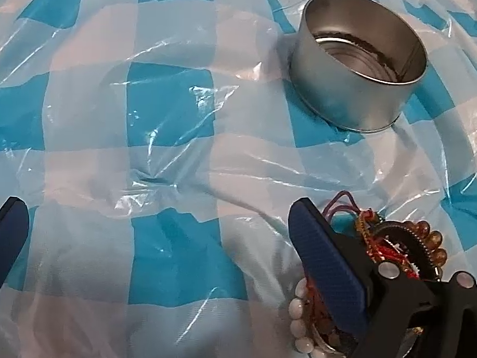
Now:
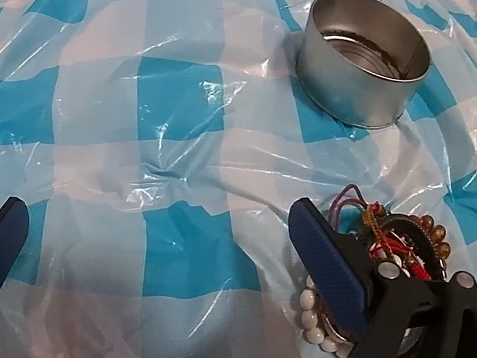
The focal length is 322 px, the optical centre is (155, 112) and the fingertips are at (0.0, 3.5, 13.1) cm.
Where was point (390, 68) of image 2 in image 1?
[386, 70]
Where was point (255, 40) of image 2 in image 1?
[248, 43]
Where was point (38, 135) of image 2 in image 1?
[30, 141]
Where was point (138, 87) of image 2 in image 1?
[127, 93]
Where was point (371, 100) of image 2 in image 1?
[366, 103]
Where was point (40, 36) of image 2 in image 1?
[32, 41]
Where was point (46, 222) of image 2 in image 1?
[34, 229]
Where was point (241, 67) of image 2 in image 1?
[233, 71]
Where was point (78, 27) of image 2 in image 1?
[69, 32]
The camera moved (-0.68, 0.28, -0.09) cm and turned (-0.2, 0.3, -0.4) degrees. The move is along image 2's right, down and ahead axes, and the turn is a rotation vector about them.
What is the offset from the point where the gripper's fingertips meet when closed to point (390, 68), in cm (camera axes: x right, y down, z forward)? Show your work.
Match in image 1: (386, 70)
Lens distortion: too large to triangulate
Depth ≈ 20.9 cm
Right of the camera ≈ 19.1 cm
Down from the camera ≈ -3.5 cm
From the fingertips = (right, down, depth) - fingertips = (19.1, -3.5, 20.9) - (0.0, 3.5, 13.1) = (19.1, -7.0, 7.8) cm
Between the fingers? no
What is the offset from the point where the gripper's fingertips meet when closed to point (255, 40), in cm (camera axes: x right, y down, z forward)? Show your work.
Match in image 1: (248, 43)
Lens distortion: small
Without the rotation = (248, 43) rotated by (0.2, -0.3, 0.4) degrees = (247, 43)
Parallax in x = 247 - 255 = -8 px, too small to triangulate
Depth ≈ 22.6 cm
Right of the camera ≈ 7.4 cm
Down from the camera ≈ -5.3 cm
From the fingertips = (right, down, depth) - fingertips = (7.4, -5.3, 22.6) - (0.0, 3.5, 13.1) = (7.4, -8.8, 9.5) cm
Between the fingers? no
